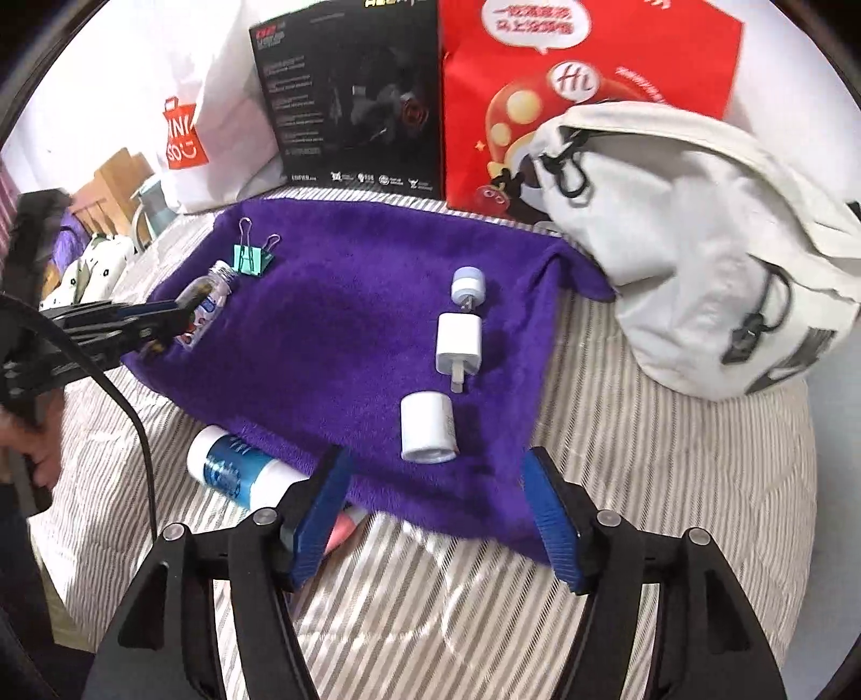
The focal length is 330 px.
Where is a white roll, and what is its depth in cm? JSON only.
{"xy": [429, 441], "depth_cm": 16.1}
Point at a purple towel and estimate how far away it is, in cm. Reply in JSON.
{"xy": [312, 356], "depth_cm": 22.1}
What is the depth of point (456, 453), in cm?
16.7
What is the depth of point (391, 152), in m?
0.281
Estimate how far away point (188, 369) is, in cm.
21.7
